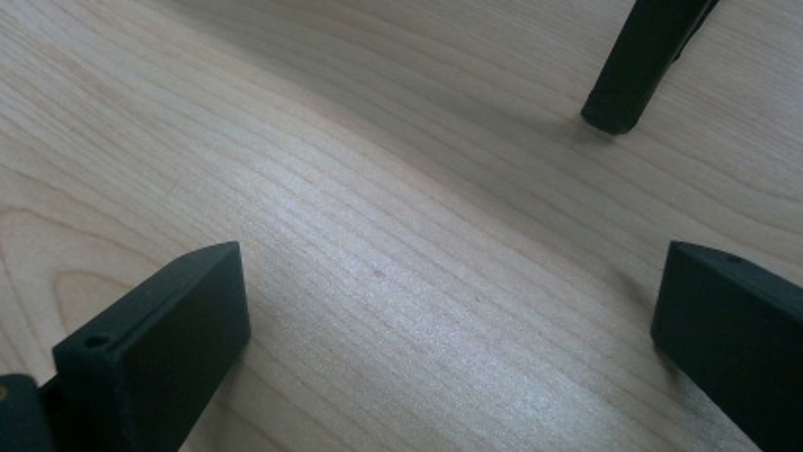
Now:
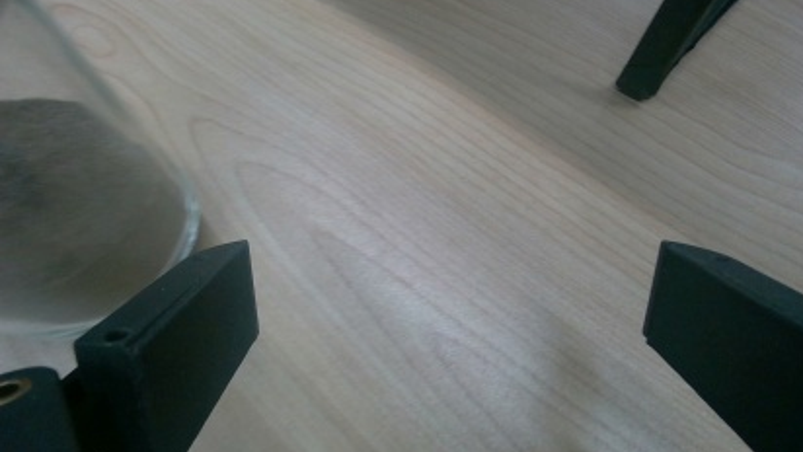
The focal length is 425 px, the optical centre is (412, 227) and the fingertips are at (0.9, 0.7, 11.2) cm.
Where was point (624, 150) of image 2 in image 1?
[602, 206]
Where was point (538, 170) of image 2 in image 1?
[482, 248]
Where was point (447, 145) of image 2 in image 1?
[353, 220]
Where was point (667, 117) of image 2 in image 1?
[653, 155]
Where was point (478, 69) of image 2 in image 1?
[402, 105]
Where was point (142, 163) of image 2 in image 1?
out of view
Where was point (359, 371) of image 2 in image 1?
out of view
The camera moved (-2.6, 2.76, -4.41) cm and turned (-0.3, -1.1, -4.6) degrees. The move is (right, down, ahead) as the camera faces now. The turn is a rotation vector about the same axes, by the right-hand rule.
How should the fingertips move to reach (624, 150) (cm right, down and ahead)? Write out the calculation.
In image 1: (602, 206)
Lens distortion: small
Corrected for the turn = (602, 206) rotated by (0.3, 1.1, 4.6) degrees = (613, 219)
Parallax in y = 219 - 150 = 69 px
Pixels from centre = 219 - 227 = -8 px
Depth = (focal length × move down - pixels from centre × move ahead) / parallax = (425 × 2.76 - (-8) × (-4.41)) / 69 = (1173 - 35.28) / 69 = 1137.72 / 69 = 16.5 cm
Right of the camera = (x - centre x) × depth / focal length = (624 - 412) × 16.5 / 425 = 8.2 cm
Down from the camera = (y - centre y) × depth / focal length = (150 - 227) × 16.5 / 425 = -3.0 cm
Offset = (right, down, depth) - fingertips = (8.2, -3.0, 16.5) - (0.9, 0.7, 11.2) = (7.3, -3.7, 5.3) cm
Would closing now pinch that exact spot? no
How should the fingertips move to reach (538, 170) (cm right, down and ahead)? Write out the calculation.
In image 1: (482, 248)
Lens distortion: small
Corrected for the turn = (482, 248) rotated by (0.3, 1.1, 4.6) degrees = (489, 252)
Parallax in y = 252 - 170 = 82 px
Pixels from centre = 252 - 227 = 25 px
Depth = (focal length × move down - pixels from centre × move ahead) / parallax = (425 × 2.76 - 25 × (-4.41)) / 82 = (1173 - (-110.25)) / 82 = 1283.25 / 82 = 15.6 cm
Right of the camera = (x - centre x) × depth / focal length = (538 - 412) × 15.6 / 425 = 4.6 cm
Down from the camera = (y - centre y) × depth / focal length = (170 - 227) × 15.6 / 425 = -2.1 cm
Offset = (right, down, depth) - fingertips = (4.6, -2.1, 15.6) - (0.9, 0.7, 11.2) = (3.7, -2.8, 4.4) cm
Would closing now pinch that exact spot? no
